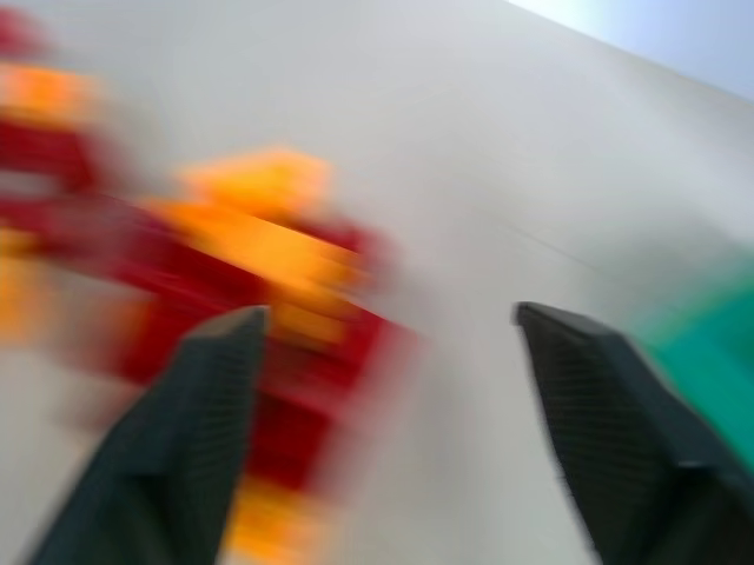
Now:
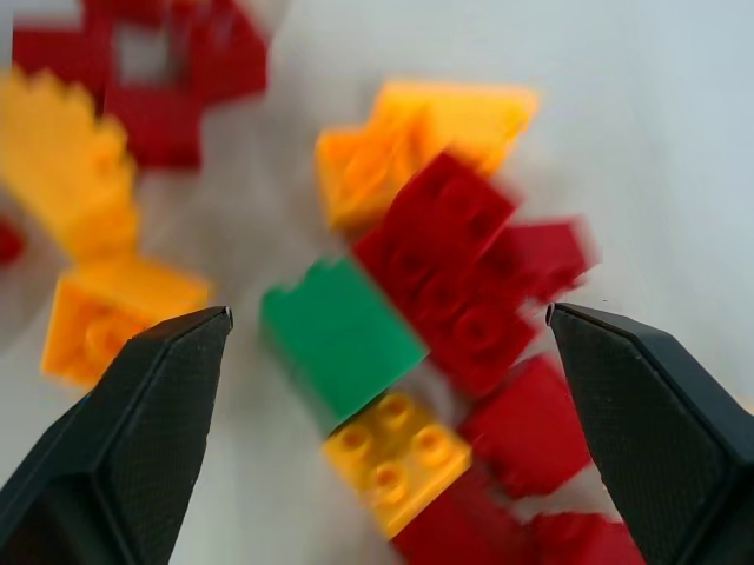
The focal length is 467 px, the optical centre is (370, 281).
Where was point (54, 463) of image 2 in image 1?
on the gripper
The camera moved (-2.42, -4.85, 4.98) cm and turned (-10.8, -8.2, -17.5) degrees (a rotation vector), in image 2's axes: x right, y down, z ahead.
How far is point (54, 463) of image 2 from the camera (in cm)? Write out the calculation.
Match in image 1: it moves with the camera, so can't triangulate
Depth ≈ 5.6 cm
